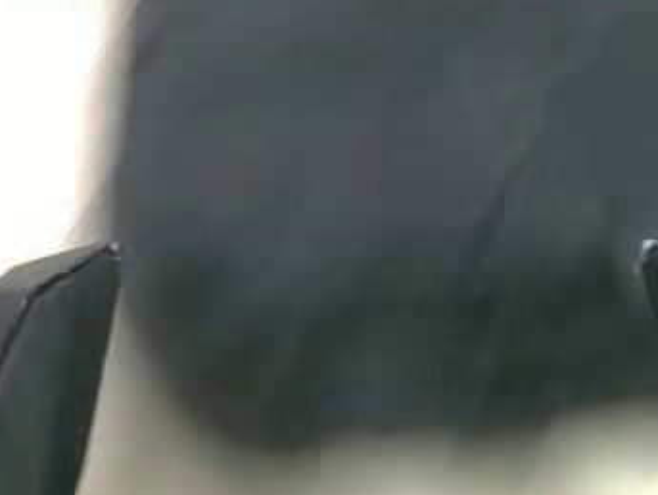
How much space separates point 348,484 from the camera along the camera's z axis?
0.140 metres

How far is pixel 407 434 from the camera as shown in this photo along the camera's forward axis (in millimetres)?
143

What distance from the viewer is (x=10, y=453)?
0.067 m

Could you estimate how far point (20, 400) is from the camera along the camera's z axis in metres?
0.069

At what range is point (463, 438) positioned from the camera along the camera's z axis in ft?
0.470

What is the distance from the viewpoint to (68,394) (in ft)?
0.270

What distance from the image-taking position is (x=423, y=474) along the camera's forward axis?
0.463 ft
